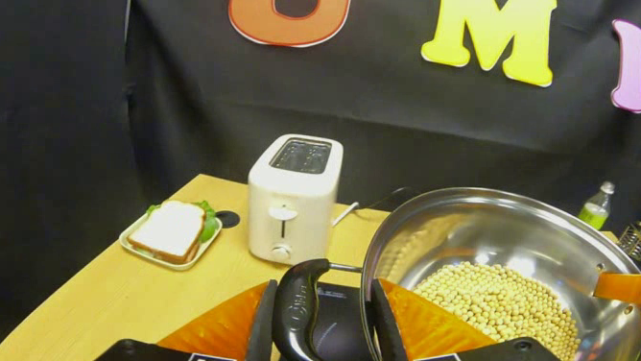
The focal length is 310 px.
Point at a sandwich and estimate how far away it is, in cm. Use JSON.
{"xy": [171, 234], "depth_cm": 39.1}
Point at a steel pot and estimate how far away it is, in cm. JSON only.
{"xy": [520, 252], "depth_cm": 22.5}
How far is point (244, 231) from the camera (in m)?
0.491
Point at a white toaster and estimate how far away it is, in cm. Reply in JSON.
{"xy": [295, 199], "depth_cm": 38.4}
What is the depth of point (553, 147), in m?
0.619
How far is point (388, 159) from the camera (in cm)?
67.8
